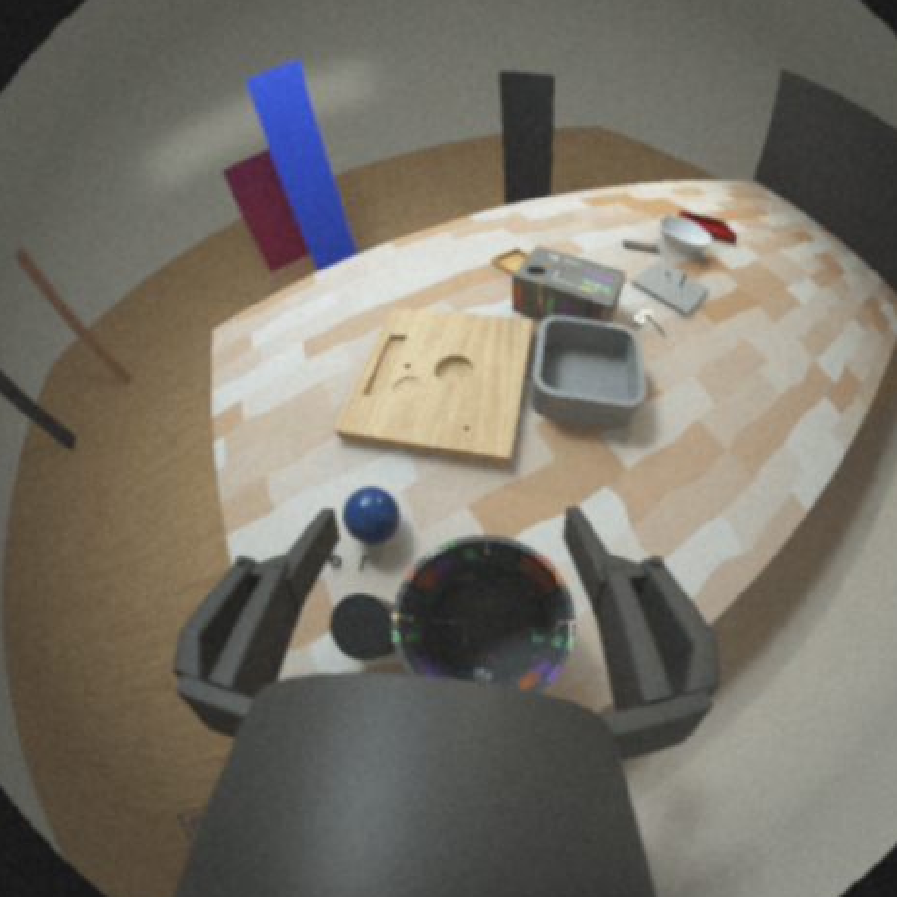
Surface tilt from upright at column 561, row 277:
89 deg
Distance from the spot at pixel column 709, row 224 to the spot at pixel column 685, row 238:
0.164 meters
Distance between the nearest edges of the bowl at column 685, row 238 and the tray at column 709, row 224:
0.032 meters
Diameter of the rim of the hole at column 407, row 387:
0.034 meters
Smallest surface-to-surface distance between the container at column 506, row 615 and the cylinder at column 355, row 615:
0.016 meters
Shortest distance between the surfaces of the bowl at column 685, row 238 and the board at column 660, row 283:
0.066 meters
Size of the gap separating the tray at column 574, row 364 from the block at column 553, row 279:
0.011 meters
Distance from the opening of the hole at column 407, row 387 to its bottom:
0.005 meters
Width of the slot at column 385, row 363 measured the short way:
0.025 meters
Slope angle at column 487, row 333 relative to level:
0 deg
